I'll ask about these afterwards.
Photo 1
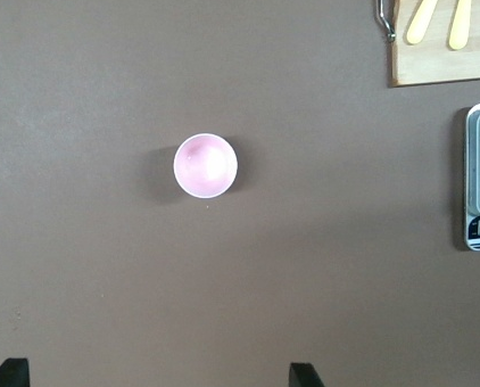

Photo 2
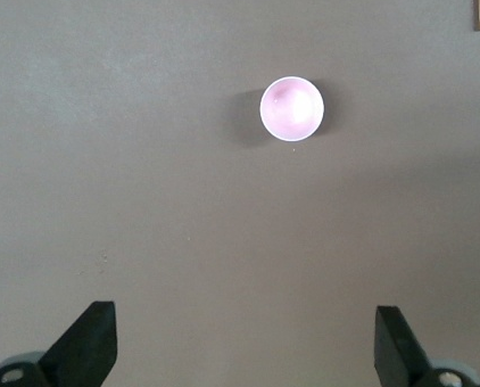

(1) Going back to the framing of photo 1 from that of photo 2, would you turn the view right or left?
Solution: Right.
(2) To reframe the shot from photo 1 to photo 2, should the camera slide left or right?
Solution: Left.
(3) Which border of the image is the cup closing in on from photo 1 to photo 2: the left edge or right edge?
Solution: Right edge.
